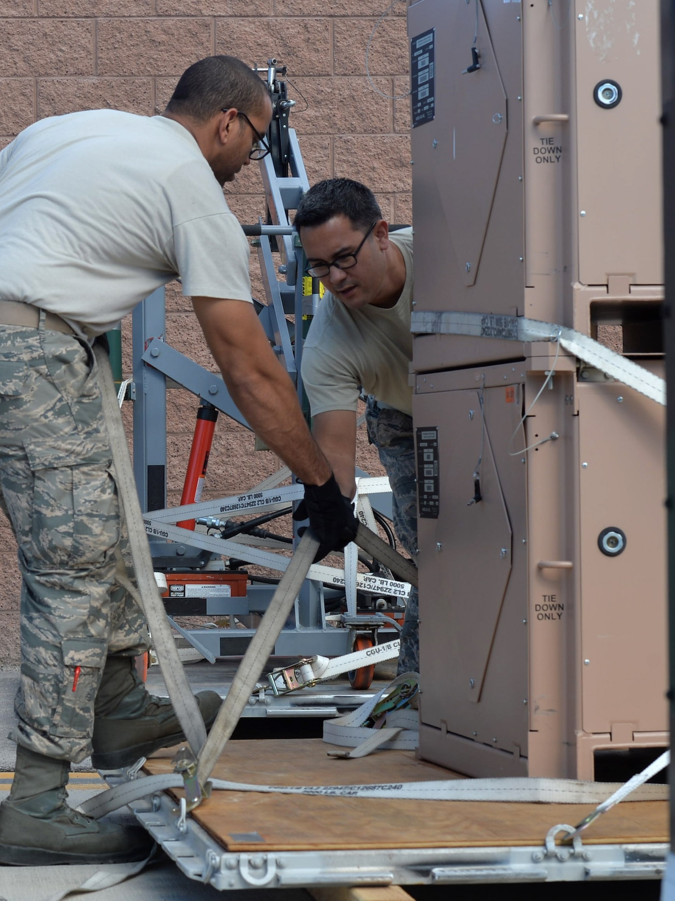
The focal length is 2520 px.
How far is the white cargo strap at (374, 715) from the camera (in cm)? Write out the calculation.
Edge pixels: (323, 723), (418, 723)
Actual span ≈ 28.6 cm
Apparent span = 418 - 323 = 95 px
Depth = focal length × actual span / apparent span = 2520 × 28.6 / 95 = 758.7 cm
